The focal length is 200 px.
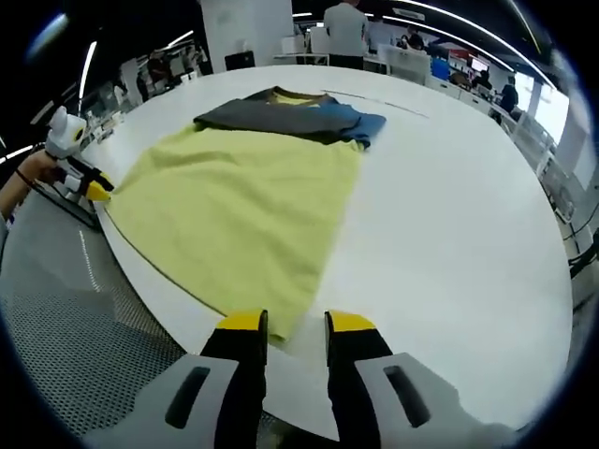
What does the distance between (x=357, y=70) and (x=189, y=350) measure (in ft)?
3.71

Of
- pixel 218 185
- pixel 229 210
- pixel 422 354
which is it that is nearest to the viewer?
pixel 422 354

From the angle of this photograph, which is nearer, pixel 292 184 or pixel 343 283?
pixel 343 283

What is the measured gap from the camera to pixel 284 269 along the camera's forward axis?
0.14m

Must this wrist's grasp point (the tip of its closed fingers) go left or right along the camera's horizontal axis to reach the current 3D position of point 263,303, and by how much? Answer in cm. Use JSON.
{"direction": "left", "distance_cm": 3.4}

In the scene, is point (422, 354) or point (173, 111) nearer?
point (422, 354)

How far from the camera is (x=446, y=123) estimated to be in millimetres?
338

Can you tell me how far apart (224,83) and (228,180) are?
0.80m

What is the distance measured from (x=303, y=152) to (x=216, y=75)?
1342mm

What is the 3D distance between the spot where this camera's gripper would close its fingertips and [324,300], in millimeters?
8

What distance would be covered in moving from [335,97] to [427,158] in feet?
0.95

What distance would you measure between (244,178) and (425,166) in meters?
0.23

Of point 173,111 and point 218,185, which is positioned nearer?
point 218,185

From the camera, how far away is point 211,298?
0.430ft

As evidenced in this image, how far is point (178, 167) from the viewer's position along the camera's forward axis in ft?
0.79

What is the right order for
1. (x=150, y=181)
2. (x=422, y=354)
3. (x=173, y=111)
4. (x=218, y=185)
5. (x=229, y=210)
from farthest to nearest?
(x=173, y=111)
(x=150, y=181)
(x=218, y=185)
(x=229, y=210)
(x=422, y=354)

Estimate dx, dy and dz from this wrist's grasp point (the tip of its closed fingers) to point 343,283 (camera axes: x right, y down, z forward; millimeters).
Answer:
(22, -13, 8)

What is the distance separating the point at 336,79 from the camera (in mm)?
556

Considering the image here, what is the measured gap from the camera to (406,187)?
0.19 metres

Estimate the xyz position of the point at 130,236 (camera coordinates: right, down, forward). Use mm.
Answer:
(-197, 13, 174)

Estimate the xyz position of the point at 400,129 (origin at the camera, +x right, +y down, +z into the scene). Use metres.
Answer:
(0.185, -0.171, 0.289)

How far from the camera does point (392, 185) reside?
19.7 centimetres

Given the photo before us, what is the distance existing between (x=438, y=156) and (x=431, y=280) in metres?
0.22

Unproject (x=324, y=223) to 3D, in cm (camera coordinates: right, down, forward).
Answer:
(2.3, -0.2, 16.6)

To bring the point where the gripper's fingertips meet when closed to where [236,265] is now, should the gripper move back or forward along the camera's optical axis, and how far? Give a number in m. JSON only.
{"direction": "forward", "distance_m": 0.020}

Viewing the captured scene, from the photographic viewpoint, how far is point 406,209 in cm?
17.5

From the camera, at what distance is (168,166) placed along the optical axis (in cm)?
24.8
